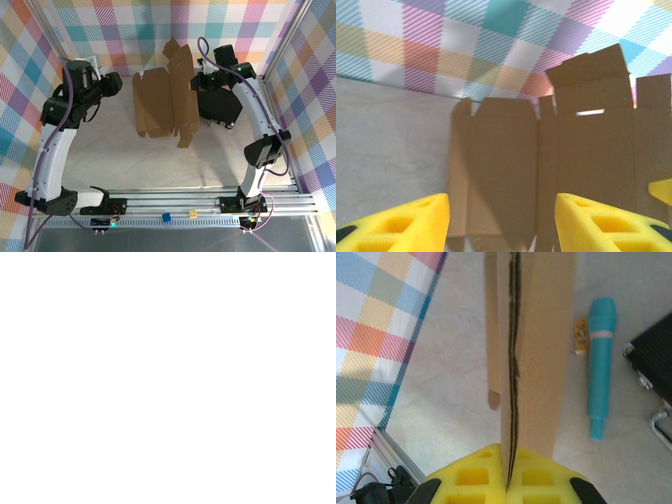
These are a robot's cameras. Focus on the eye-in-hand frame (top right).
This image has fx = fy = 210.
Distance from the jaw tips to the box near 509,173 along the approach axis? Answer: 0.204 m
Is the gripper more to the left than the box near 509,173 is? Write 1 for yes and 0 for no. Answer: 1
